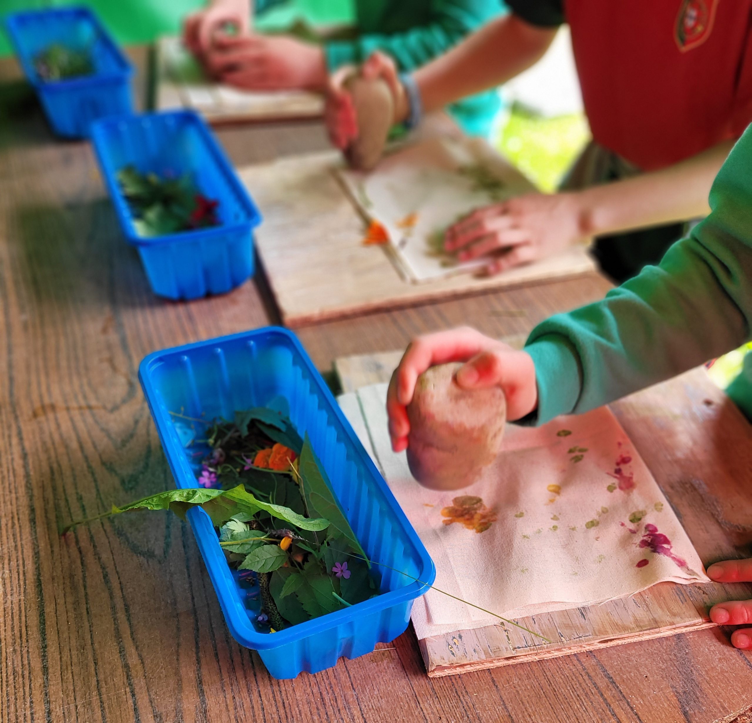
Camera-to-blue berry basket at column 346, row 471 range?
640 mm

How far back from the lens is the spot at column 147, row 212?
872 mm

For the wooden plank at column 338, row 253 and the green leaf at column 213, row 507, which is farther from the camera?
the wooden plank

